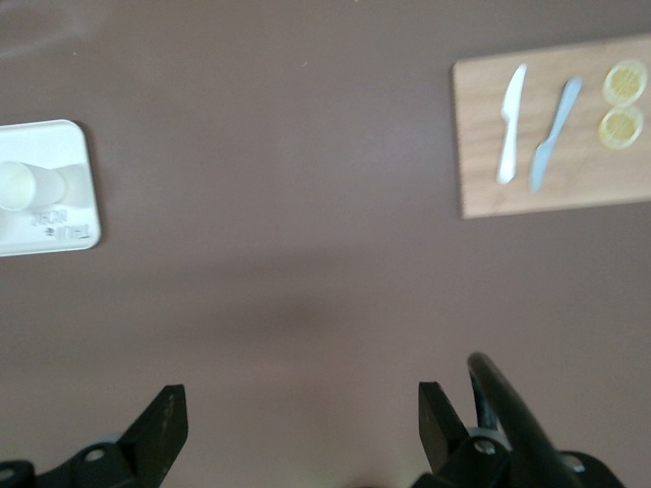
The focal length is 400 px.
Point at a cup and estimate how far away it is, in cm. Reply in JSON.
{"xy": [18, 187], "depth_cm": 62.6}
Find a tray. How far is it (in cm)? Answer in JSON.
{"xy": [61, 232], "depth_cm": 68.7}
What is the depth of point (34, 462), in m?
0.758
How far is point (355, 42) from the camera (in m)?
0.614
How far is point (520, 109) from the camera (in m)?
0.600
